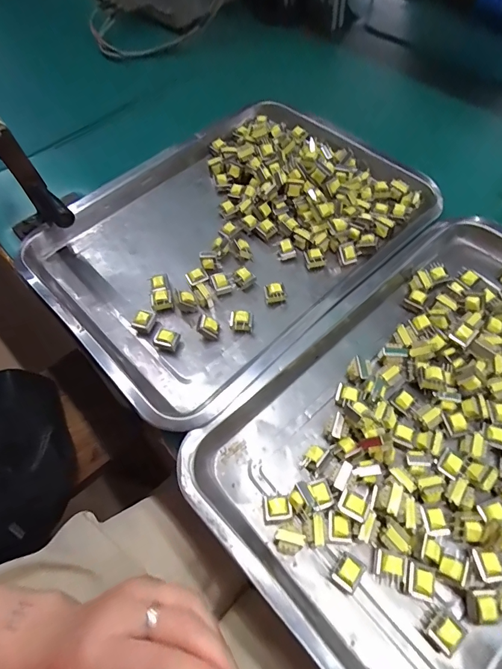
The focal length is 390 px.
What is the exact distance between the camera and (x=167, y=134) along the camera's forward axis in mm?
697

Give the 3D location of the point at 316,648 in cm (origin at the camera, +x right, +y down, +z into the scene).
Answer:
(3.8, 18.4, 23.1)

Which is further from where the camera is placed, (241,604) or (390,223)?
(241,604)

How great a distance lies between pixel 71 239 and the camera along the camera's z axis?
422mm

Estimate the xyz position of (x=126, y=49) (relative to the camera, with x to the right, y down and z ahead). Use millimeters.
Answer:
(-193, -440, 607)

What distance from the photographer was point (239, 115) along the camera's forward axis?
49.5 centimetres

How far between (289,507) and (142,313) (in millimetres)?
204

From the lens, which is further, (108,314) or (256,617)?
(256,617)

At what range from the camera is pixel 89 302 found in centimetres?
38.3

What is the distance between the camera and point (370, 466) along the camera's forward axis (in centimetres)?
28.7

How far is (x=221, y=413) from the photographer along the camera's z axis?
1.005 ft

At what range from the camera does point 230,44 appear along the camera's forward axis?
64.6cm

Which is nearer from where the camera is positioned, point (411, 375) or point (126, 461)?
point (411, 375)

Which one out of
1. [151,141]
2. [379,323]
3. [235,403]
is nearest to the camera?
[235,403]

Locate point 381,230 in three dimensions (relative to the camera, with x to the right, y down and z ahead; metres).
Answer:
(0.135, -0.107, 0.406)

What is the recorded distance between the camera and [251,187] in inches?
16.74

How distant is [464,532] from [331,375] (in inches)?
5.63

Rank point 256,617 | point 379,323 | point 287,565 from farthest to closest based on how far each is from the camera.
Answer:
point 256,617, point 379,323, point 287,565

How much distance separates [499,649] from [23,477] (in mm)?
569

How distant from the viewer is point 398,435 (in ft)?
0.99

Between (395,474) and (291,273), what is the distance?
8.16 inches

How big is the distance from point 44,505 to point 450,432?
0.53 m

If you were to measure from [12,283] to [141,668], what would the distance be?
3.860ft
